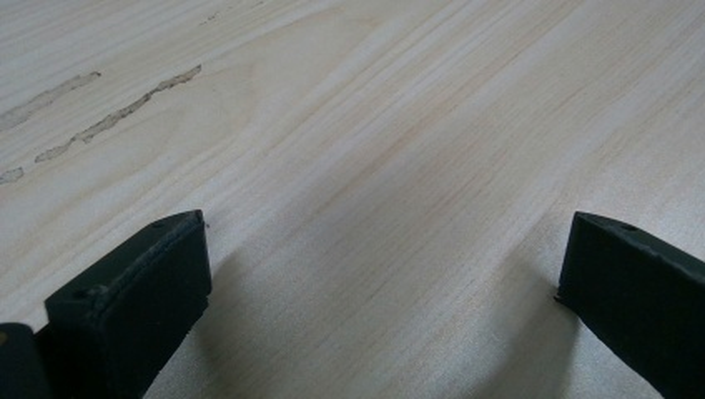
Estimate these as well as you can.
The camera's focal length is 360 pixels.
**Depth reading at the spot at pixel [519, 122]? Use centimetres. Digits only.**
12.8

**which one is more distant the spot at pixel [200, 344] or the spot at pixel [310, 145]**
spot at pixel [310, 145]

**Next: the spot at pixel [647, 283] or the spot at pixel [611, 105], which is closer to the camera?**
spot at pixel [647, 283]

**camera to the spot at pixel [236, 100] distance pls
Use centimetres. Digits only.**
13.3

